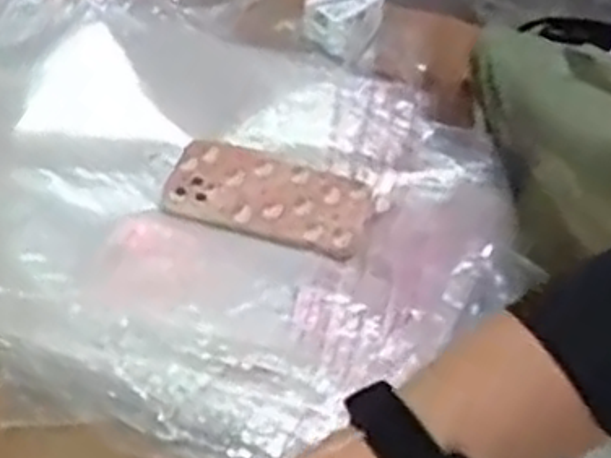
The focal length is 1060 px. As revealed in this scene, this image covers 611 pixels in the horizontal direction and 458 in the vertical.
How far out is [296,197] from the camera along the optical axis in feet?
2.752

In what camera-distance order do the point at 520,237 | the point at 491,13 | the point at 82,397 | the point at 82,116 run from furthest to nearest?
the point at 491,13 → the point at 520,237 → the point at 82,116 → the point at 82,397

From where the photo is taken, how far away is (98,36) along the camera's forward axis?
2.964ft

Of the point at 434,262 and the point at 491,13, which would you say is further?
the point at 491,13

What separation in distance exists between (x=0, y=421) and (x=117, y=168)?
0.222m

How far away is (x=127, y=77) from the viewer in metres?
0.891

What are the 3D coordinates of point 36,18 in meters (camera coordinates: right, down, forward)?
(-0.236, -0.184, 0.913)

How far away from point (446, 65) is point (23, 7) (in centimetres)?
39.2

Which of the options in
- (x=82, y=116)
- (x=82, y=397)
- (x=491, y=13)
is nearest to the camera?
(x=82, y=397)

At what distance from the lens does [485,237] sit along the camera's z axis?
85.0 cm

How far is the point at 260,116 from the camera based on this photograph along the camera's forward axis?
863 mm

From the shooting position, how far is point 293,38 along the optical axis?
900 millimetres

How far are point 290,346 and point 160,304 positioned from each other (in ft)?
0.324

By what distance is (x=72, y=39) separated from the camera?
2.966 ft

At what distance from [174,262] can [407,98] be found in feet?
0.810

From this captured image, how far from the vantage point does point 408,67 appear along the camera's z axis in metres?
0.871

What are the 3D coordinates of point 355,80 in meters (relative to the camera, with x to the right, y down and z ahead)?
(0.041, -0.123, 0.871)

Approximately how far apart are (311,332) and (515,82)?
32.2 centimetres

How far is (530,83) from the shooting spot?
915 mm

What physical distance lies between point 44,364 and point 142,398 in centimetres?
7.6

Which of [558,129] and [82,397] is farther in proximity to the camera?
[558,129]

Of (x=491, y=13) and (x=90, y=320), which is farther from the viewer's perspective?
(x=491, y=13)

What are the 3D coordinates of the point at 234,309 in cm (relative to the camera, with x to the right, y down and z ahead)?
(-5.0, 5.6, 74.6)
